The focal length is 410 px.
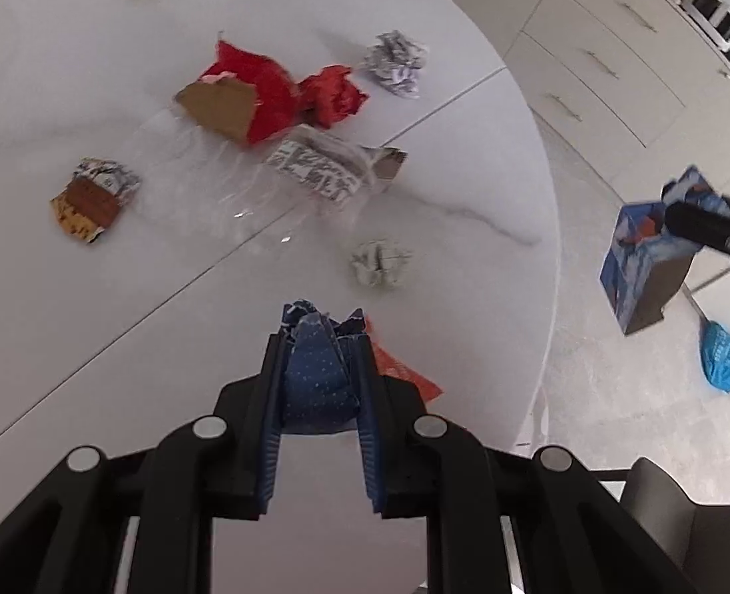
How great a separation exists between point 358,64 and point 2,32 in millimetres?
424

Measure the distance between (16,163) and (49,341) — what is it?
0.505ft

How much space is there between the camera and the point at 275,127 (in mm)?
286

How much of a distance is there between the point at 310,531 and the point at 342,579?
39 mm

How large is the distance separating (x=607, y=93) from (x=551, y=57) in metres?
0.308

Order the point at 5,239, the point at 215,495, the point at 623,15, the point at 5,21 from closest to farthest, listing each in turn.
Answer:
the point at 215,495 → the point at 5,239 → the point at 5,21 → the point at 623,15

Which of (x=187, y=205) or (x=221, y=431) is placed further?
(x=187, y=205)

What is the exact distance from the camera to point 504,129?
41.1 cm

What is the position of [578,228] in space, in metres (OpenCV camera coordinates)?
(0.922, -0.268, 1.577)

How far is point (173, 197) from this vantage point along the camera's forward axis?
0.852 ft

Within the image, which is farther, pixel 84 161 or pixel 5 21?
pixel 5 21

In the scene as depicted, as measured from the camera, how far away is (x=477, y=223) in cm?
34.1

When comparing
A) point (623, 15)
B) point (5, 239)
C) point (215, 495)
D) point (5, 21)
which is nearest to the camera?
point (215, 495)

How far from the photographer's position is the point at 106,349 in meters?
0.211

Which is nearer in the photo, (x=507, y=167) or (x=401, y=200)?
(x=401, y=200)

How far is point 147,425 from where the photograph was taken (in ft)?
0.673

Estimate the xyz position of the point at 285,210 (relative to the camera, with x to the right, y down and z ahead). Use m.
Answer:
(-0.056, -0.062, 0.285)

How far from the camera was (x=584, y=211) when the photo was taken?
163.4cm

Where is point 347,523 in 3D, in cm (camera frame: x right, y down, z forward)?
(-0.7, 13.8, 22.3)

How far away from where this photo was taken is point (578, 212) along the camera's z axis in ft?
5.306

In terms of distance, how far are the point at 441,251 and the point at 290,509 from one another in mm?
215

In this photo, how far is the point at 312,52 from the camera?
362 millimetres

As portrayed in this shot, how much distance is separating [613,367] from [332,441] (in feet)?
4.998
